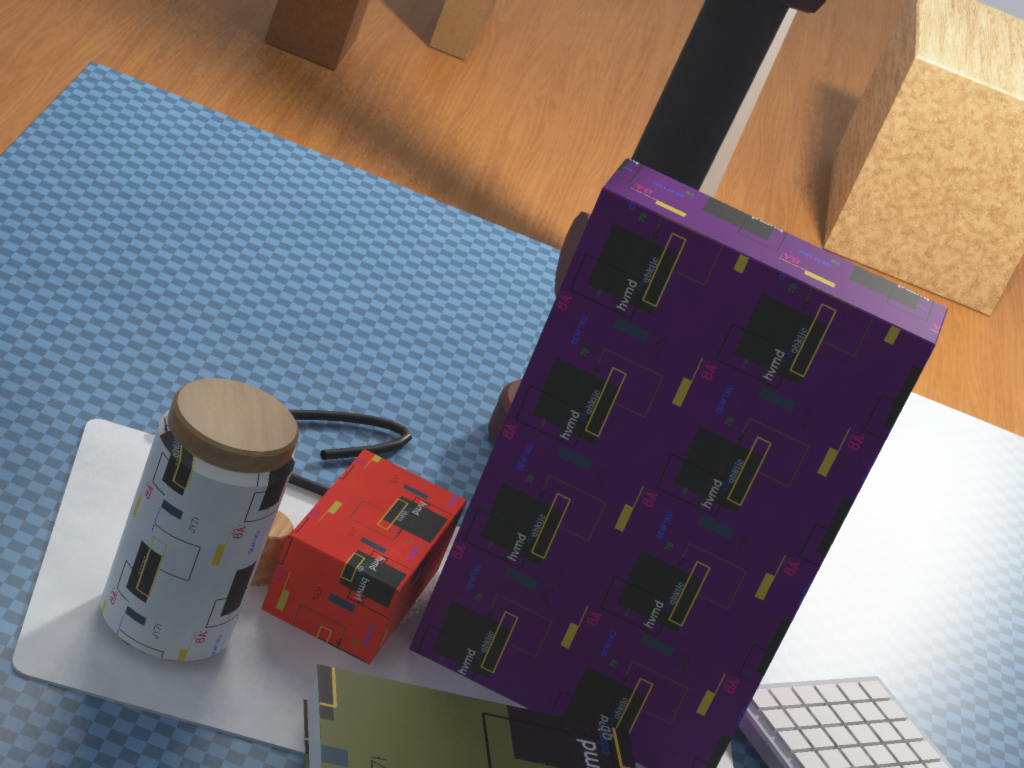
Distance of the jar near (200,519) relative to the box near (363,556)? Roughly 0.14 m
distance the surface at (914,612) and the surface at (508,713) Roughly 0.42 m
Judging by depth only, is the surface at (587,124) nearer to the viewer than the surface at (531,650)? Yes or no? No
I'd like the distance from the camera to the jar near (200,519). Roughly 1.26 m
